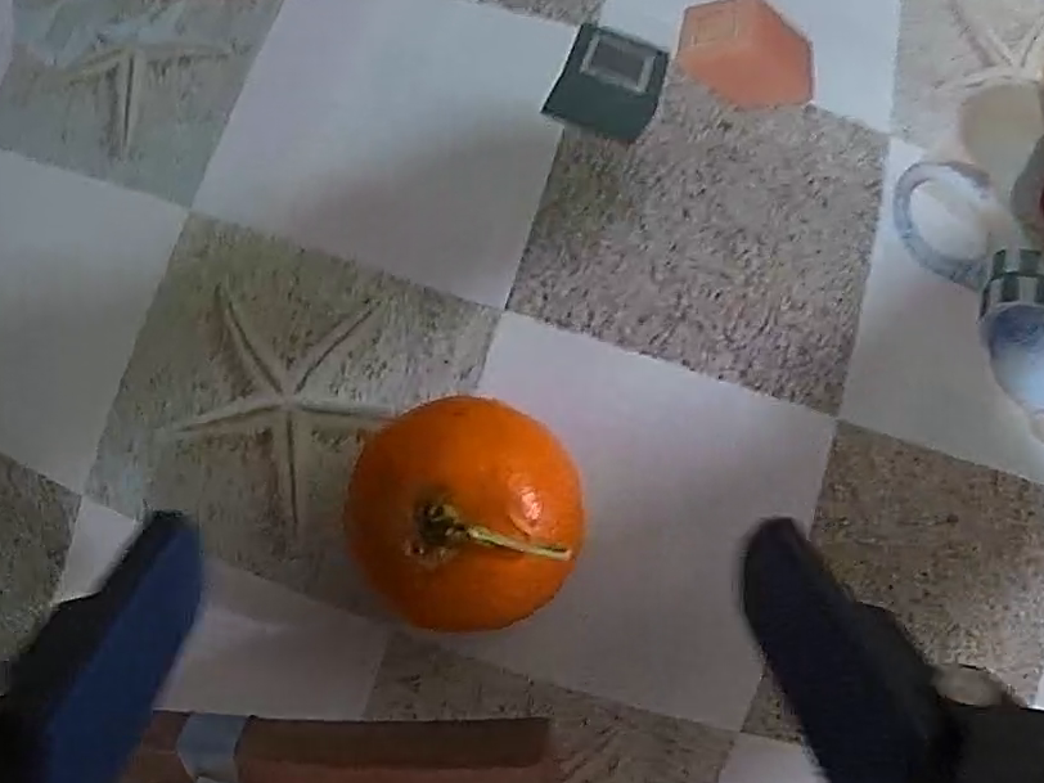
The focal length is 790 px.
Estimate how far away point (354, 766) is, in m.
0.125
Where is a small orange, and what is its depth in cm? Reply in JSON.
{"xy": [462, 509], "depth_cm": 10.5}
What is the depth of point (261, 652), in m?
0.131
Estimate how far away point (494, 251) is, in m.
0.146
